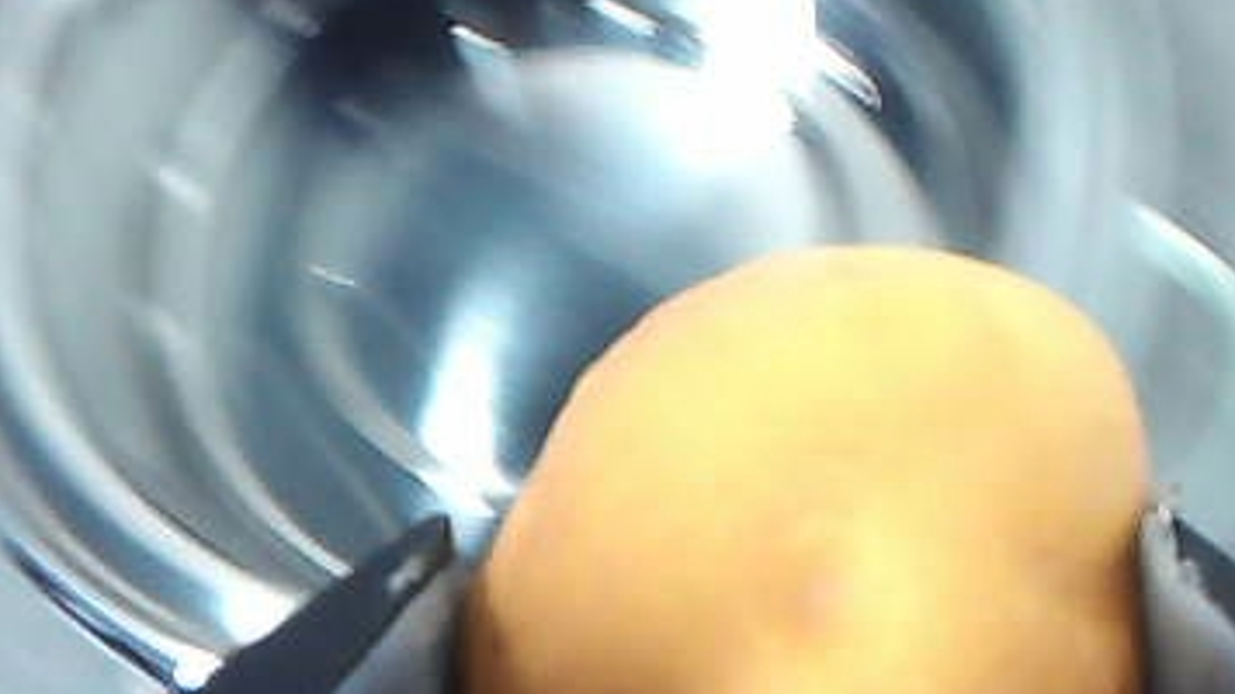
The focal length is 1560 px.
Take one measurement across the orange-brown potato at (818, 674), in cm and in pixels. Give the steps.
Real size ≈ 5.9 cm
Edges: (464, 666), (1140, 682)
Size in the image = √((1140 - 464)² + (682 - 666)²) = 676 px
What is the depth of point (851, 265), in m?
0.141
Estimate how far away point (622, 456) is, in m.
0.132
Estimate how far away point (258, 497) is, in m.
0.328
